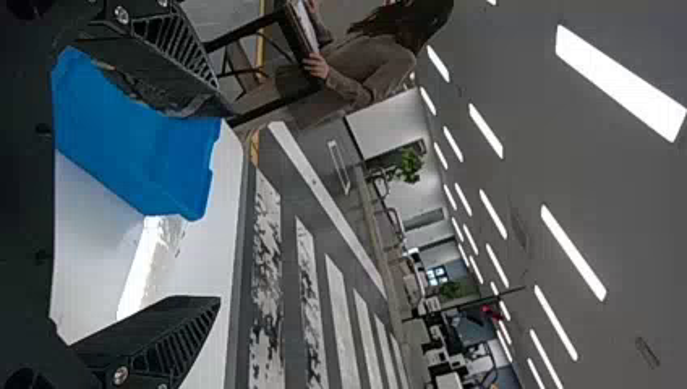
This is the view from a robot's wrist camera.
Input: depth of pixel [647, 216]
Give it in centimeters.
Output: about 264.6 centimeters
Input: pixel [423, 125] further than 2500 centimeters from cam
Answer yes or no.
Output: no
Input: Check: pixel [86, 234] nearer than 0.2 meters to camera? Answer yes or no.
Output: no
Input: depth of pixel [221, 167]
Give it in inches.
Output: about 30.4 inches
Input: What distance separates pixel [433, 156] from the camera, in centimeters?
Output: about 1041.3 centimeters
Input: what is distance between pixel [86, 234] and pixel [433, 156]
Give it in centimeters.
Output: about 1045.5 centimeters
